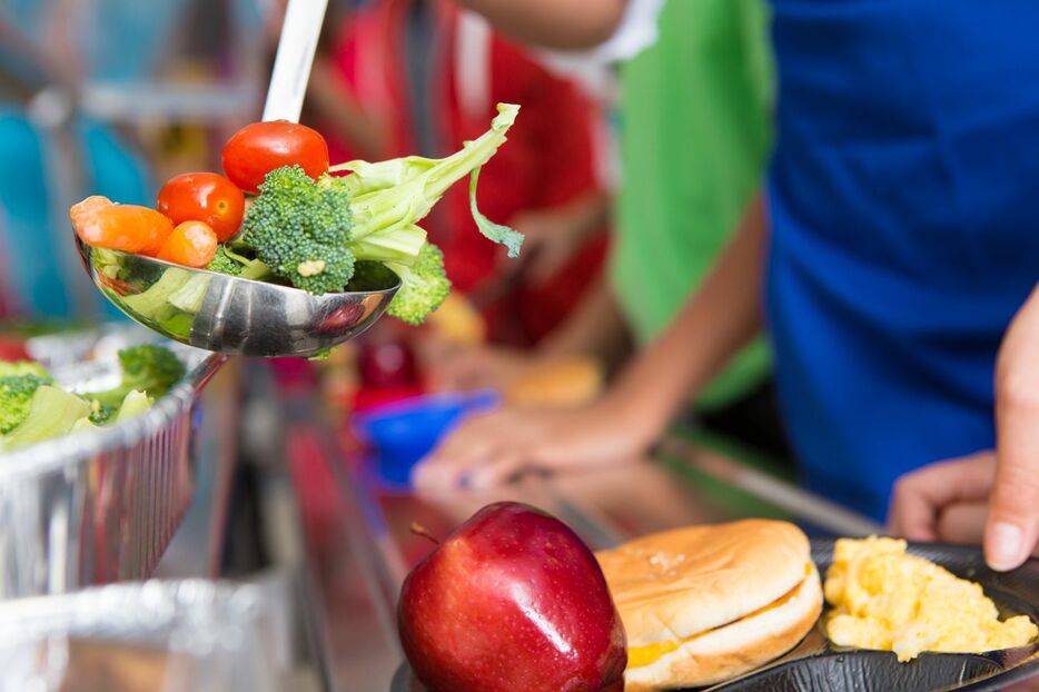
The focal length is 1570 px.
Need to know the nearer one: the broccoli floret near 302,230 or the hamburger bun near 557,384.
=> the broccoli floret
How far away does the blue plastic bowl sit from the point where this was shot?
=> around 115.1 cm
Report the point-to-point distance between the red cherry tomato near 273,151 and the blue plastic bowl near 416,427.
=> around 64.7 cm
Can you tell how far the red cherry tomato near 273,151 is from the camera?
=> around 51.6 cm
